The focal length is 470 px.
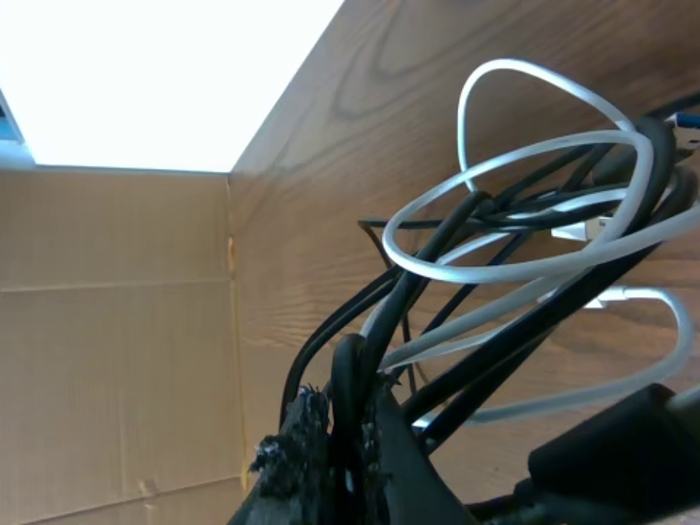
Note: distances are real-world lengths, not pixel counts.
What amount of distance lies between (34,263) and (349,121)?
25.53 inches

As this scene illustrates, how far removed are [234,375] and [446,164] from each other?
0.70 m

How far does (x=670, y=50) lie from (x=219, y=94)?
0.56m

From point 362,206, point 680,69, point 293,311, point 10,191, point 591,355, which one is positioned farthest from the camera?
point 10,191

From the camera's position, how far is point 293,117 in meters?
0.61

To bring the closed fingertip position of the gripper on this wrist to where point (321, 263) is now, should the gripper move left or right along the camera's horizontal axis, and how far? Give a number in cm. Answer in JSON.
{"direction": "left", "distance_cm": 2.9}

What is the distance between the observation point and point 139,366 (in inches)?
33.16

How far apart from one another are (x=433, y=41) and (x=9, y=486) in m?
0.90

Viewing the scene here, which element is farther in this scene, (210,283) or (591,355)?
(210,283)

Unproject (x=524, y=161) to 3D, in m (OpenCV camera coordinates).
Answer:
(0.099, -0.058, 0.273)

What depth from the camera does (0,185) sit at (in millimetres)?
782

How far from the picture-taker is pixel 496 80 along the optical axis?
29.1 cm

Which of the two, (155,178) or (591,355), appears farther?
(155,178)

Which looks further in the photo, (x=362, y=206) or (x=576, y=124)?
(x=362, y=206)

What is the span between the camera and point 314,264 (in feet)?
1.84

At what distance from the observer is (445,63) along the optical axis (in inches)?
13.20

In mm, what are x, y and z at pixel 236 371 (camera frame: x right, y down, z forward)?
(-220, 211, 912)

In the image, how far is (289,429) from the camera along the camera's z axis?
79 millimetres

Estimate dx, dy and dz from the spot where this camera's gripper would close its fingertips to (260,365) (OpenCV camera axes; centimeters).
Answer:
(-14.5, 13.6, 68.5)

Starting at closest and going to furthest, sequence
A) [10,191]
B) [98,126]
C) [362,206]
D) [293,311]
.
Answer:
[362,206], [293,311], [98,126], [10,191]

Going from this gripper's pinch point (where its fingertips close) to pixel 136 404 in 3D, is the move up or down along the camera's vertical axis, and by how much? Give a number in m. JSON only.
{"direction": "down", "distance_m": 0.221}

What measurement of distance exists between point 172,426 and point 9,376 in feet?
0.93

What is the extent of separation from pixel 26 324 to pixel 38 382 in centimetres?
10.1

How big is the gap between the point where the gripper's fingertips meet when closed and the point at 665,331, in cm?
18.0

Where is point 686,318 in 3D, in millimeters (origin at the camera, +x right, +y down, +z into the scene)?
(136, 23, 195)

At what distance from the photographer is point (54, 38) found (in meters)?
0.49

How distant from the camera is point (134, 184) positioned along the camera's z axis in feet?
2.87
